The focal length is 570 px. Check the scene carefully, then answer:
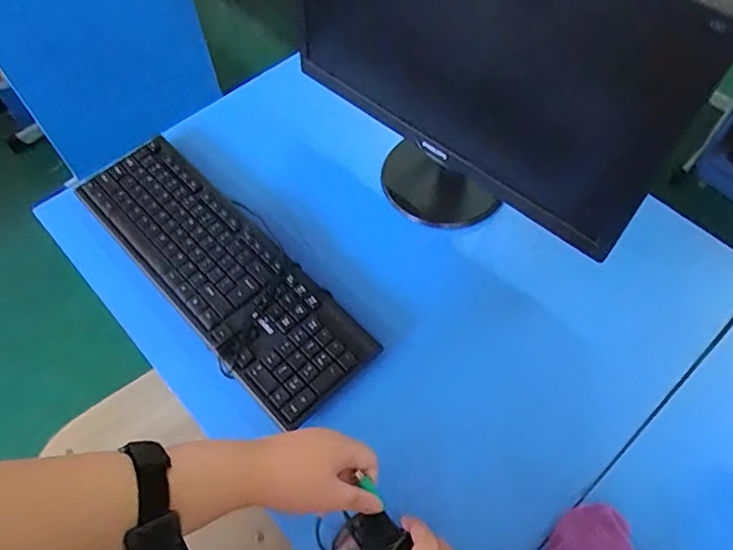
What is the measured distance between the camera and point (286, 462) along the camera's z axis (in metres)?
0.45

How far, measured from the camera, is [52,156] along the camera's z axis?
1.66 meters

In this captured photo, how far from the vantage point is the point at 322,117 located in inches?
30.17

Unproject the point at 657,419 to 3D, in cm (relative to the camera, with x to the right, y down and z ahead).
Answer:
(30.0, 14.9, 58.2)

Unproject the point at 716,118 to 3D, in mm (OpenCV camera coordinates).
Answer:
(935, -417, 1503)

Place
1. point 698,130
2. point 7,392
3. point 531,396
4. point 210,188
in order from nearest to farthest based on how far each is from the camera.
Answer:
point 531,396 → point 210,188 → point 698,130 → point 7,392

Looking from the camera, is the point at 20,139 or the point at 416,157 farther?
the point at 20,139

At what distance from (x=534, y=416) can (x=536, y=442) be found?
29 millimetres

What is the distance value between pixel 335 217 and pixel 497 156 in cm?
24.2

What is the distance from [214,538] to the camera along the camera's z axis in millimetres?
800

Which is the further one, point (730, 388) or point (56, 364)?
point (56, 364)

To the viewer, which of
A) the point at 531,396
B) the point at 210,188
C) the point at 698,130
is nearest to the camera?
the point at 531,396

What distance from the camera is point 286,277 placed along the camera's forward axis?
65.5 centimetres

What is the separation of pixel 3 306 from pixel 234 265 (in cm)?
142.8

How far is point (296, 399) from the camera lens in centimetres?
58.0

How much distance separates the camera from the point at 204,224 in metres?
0.69

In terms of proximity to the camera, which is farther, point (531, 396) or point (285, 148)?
point (285, 148)

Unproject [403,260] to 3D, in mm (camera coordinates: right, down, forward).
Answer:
(47, -18, 723)

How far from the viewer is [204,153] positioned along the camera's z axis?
757 millimetres

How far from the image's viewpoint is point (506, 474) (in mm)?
581

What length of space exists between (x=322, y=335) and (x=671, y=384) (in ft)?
1.23

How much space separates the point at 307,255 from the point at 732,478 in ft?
1.72

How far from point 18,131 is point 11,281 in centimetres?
44.5
